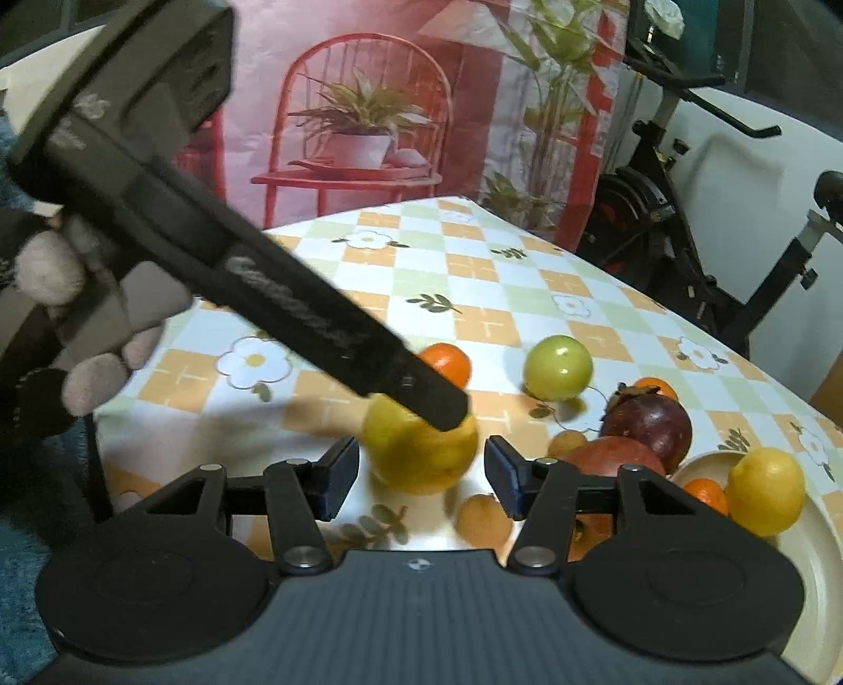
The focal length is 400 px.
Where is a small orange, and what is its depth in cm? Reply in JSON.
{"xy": [446, 358], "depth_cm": 23.7}
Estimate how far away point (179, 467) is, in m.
0.183
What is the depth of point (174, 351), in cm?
25.6
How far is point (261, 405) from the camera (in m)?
0.230
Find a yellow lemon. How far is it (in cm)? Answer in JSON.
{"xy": [417, 460], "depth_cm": 16.3}
